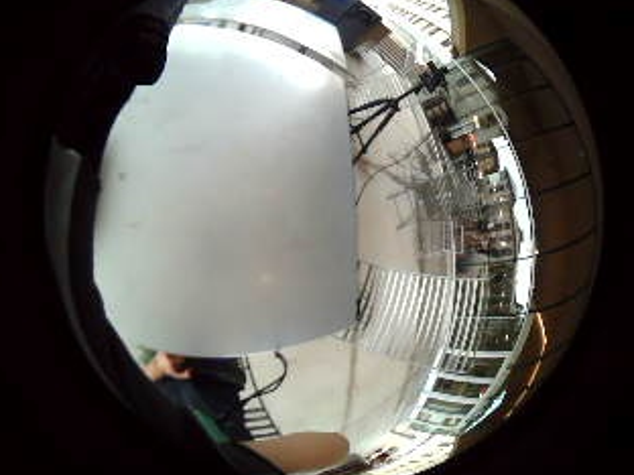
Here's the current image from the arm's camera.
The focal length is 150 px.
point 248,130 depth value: 295 mm.
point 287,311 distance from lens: 356 mm.
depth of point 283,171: 348 mm.
